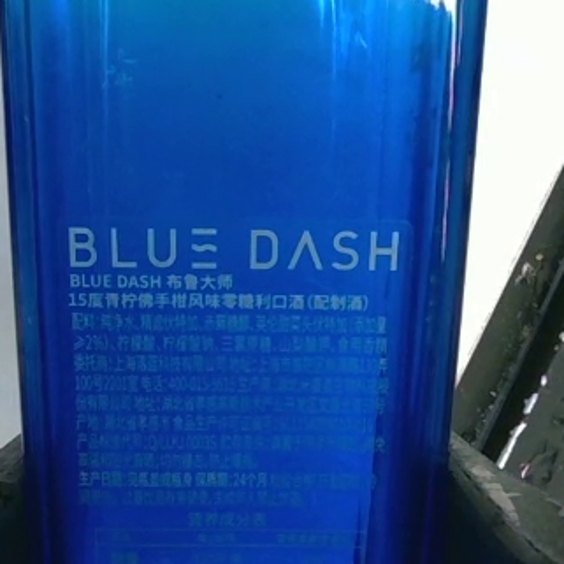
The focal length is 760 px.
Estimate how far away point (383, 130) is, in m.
0.095
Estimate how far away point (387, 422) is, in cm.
10.3
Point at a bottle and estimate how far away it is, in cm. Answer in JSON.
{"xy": [243, 41], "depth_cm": 9.2}
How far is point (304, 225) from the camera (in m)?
0.096
